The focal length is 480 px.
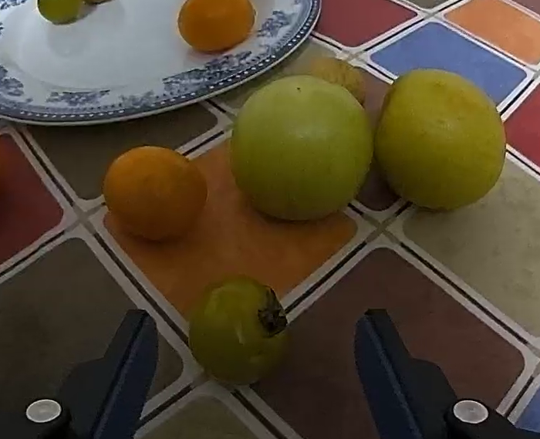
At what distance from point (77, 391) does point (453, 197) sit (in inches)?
5.10

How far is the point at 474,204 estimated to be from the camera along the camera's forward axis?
17.6cm

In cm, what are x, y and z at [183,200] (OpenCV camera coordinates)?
(-2.8, -0.6, 14.9)

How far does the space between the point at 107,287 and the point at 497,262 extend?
0.454ft

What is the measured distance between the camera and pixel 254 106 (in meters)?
0.154

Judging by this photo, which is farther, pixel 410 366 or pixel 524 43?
pixel 524 43

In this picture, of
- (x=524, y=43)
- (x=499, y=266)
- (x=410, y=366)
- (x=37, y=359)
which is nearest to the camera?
(x=410, y=366)

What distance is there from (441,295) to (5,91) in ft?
0.692

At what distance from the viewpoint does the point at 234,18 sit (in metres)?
0.213

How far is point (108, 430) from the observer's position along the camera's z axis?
0.076 metres

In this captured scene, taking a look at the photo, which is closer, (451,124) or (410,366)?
(410,366)

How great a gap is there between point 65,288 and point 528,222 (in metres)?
0.176

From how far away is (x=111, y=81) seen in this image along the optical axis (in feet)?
0.699

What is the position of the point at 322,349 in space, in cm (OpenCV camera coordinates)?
(1.6, 4.0, 14.2)

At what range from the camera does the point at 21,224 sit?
16.7cm

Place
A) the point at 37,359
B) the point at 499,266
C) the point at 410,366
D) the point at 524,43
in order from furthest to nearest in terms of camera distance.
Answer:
1. the point at 524,43
2. the point at 499,266
3. the point at 37,359
4. the point at 410,366

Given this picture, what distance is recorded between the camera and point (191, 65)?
21.4 centimetres

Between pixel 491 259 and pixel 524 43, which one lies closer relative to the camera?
pixel 491 259

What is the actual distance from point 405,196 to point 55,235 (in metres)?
0.128

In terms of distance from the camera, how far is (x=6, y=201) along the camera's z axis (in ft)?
0.570

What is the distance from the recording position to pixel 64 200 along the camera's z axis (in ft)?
0.571

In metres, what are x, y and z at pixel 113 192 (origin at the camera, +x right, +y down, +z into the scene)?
(-0.052, -0.009, 0.152)

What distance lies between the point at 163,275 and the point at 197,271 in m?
0.012
